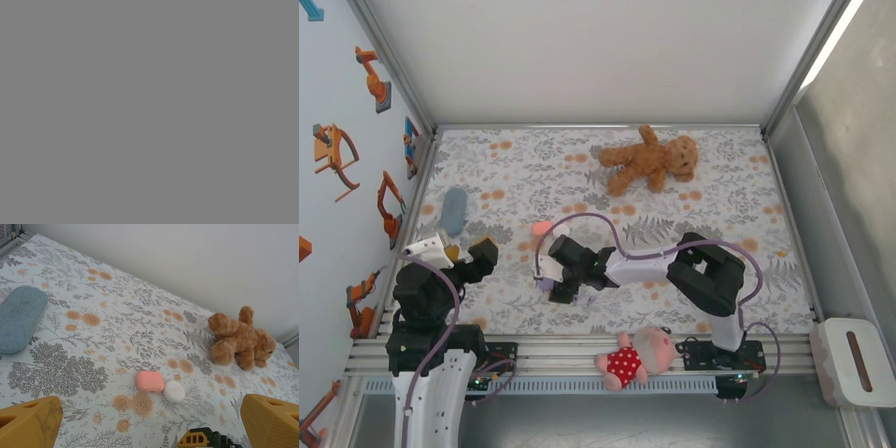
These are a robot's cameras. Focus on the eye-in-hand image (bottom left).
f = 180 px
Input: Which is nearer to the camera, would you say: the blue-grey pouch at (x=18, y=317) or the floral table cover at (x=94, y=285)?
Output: blue-grey pouch
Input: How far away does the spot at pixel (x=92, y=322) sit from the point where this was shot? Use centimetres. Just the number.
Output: 42.5
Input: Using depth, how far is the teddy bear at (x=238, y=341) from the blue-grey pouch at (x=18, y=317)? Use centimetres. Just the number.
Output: 56.7
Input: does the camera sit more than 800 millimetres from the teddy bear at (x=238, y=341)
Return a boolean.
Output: False
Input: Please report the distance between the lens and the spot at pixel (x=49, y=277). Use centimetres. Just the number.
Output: 45.5
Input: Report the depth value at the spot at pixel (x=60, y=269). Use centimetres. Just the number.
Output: 49.2
